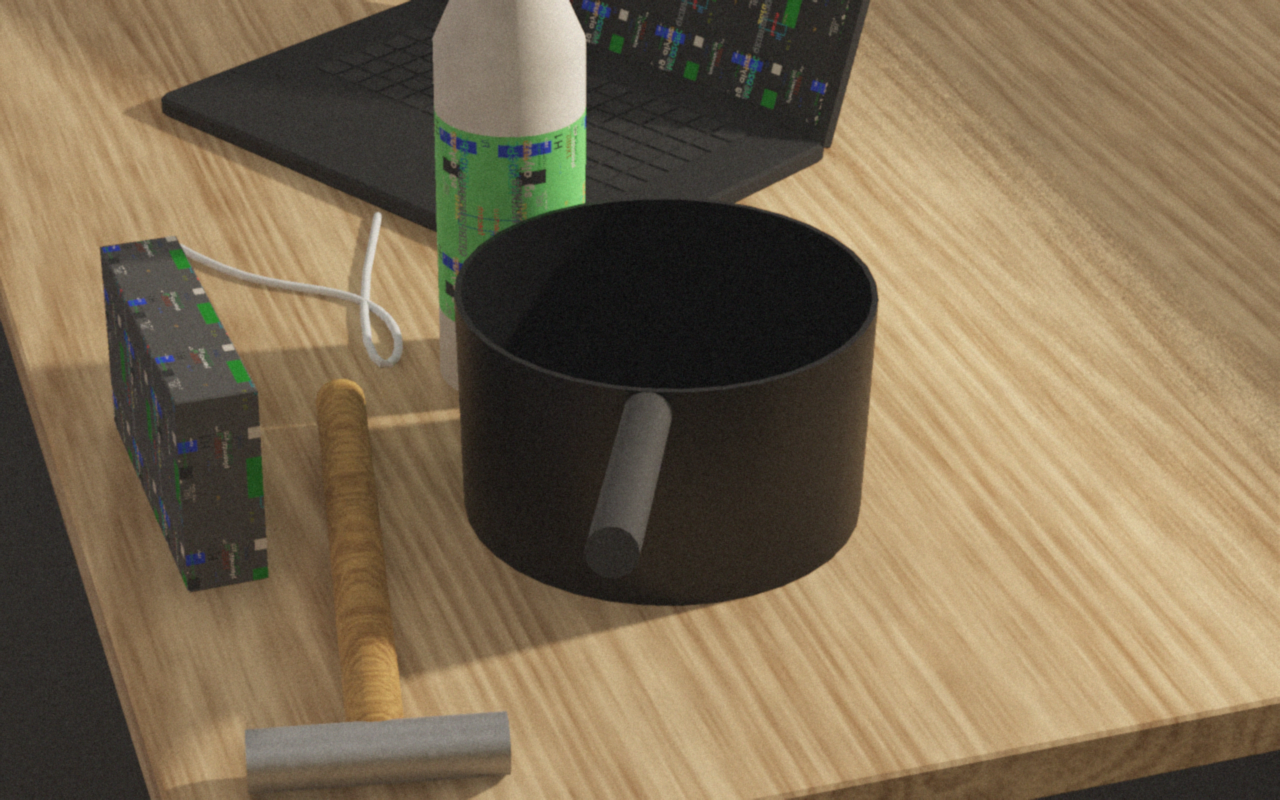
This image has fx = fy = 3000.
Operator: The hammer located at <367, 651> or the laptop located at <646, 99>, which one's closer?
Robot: hammer
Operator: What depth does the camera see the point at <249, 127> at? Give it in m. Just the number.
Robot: 1.82
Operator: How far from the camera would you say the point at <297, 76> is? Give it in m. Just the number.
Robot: 1.88
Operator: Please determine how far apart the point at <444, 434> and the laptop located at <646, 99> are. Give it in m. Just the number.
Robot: 0.41
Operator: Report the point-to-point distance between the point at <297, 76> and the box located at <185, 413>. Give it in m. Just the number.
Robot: 0.58
